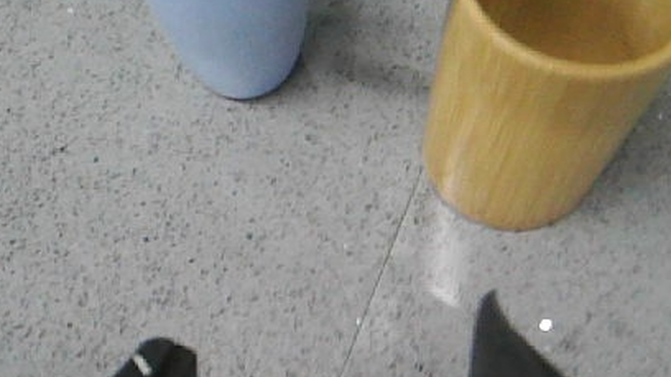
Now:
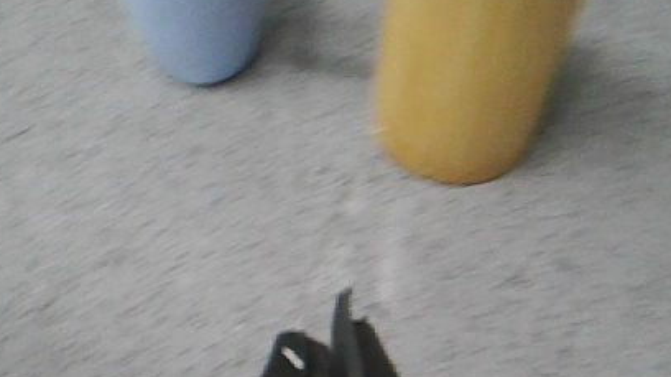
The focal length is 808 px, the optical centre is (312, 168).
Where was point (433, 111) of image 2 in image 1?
[492, 173]
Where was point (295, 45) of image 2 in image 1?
[340, 50]
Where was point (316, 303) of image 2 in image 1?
[362, 360]
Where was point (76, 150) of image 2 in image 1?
[117, 173]
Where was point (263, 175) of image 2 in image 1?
[309, 210]
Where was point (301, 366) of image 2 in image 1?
on the gripper
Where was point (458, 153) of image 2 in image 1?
[514, 208]
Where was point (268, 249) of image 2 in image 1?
[313, 298]
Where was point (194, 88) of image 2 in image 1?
[234, 102]
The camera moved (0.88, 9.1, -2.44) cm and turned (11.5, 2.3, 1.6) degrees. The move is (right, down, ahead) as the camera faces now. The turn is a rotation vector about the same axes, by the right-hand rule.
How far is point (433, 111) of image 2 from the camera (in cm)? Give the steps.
Match in image 1: (492, 173)
Lens distortion: small
Without the rotation = (492, 173) rotated by (-11.5, -2.3, -1.6) degrees = (464, 332)
Shift in y = 332 - 111 = 221 px
Pixels from centre = 332 - 168 = 164 px
Depth = (focal length * move down - pixels from centre * move ahead) / shift = (808 * 9.1 - 164 * (-2.44)) / 221 = (7352.8 - (-400.16)) / 221 = 7752.96 / 221 = 35.1 cm
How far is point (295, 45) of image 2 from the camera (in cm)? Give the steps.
Match in image 1: (340, 50)
Lens distortion: small
Without the rotation = (340, 50) rotated by (-11.5, -2.3, -1.6) degrees = (306, 213)
Shift in y = 213 - 45 = 168 px
Pixels from centre = 213 - 168 = 45 px
Depth = (focal length * move down - pixels from centre * move ahead) / shift = (808 * 9.1 - 45 * (-2.44)) / 168 = (7352.8 - (-109.8)) / 168 = 7462.6 / 168 = 44.4 cm
